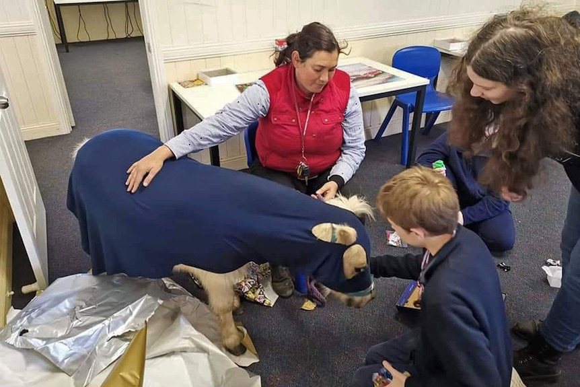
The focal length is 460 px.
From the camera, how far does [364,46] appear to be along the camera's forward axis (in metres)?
3.35

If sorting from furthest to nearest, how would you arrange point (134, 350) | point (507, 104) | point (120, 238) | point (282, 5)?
point (282, 5)
point (120, 238)
point (507, 104)
point (134, 350)

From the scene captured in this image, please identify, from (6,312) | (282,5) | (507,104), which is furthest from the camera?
(282,5)

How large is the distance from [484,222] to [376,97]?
0.92m

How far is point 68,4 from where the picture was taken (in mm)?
6023

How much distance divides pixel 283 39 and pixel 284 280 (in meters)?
1.65

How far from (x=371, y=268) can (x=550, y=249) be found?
4.73 ft

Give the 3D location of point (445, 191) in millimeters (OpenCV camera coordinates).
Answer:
(393, -5, 1171)

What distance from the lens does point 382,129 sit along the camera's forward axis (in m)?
3.62

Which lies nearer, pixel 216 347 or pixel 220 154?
pixel 216 347

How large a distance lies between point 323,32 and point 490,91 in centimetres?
75

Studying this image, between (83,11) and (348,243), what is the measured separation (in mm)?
6730

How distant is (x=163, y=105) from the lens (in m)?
2.85

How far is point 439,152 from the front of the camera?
7.07 feet

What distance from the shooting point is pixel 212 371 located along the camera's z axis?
1495 mm

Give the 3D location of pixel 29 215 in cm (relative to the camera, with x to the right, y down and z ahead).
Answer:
(-112, 10, 200)

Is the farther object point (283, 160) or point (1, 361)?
point (283, 160)

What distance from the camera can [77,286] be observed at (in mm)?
1631

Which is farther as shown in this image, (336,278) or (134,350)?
(336,278)

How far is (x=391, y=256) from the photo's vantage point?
5.00 ft

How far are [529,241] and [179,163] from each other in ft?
6.37

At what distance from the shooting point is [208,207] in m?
1.37

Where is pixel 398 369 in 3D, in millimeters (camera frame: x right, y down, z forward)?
(317, 514, 1353)
